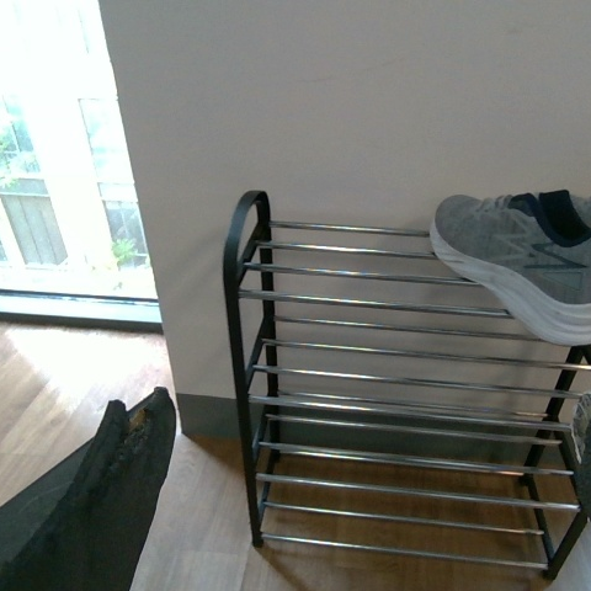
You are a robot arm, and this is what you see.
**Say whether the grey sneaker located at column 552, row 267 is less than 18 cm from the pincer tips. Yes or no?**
No.

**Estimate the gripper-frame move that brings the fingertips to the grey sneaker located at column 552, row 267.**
Right 18.2 cm; down 11.0 cm; forward 29.2 cm.

